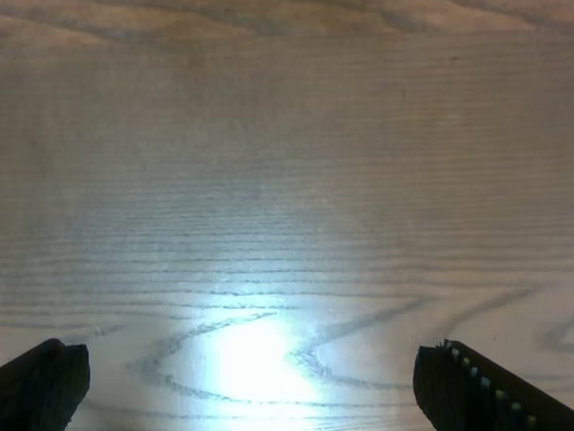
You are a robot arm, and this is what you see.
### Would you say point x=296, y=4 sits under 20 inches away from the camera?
yes

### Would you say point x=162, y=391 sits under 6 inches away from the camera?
no

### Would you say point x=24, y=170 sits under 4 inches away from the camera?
no

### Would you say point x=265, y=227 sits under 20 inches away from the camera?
yes

